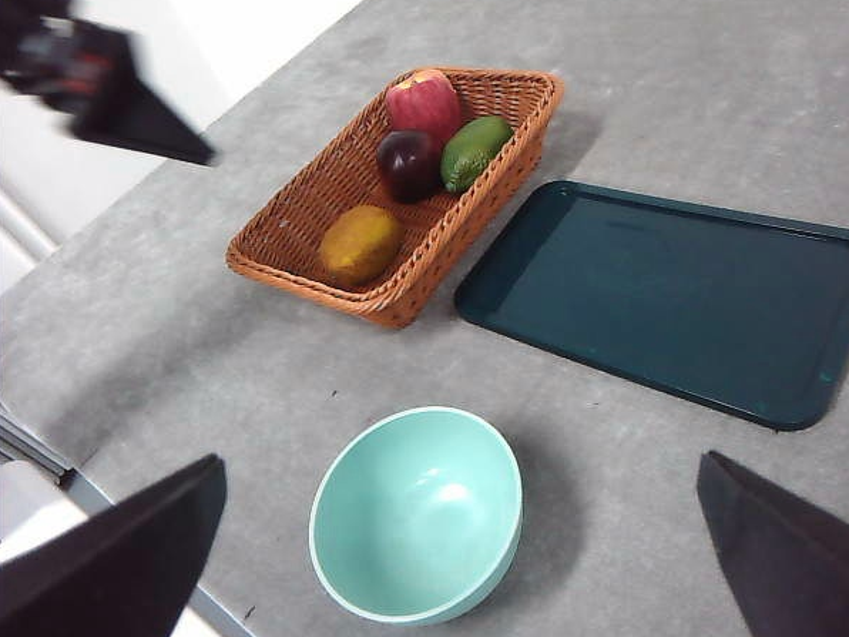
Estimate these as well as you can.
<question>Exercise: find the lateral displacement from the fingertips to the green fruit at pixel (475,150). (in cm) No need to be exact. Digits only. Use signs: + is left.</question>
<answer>-1</answer>
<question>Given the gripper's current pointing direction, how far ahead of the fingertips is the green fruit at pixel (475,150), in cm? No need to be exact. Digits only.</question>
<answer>45</answer>
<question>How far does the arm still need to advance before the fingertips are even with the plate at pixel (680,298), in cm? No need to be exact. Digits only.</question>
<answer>31</answer>
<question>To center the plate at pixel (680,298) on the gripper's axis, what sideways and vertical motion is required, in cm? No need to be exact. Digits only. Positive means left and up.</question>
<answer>-15, -8</answer>
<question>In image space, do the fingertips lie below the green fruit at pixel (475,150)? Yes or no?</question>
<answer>Yes.</answer>
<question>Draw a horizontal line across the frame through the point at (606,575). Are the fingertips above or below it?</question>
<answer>Above.</answer>
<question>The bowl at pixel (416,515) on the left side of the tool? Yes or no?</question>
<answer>Yes.</answer>
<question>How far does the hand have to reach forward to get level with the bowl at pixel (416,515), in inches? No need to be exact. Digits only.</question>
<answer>8</answer>
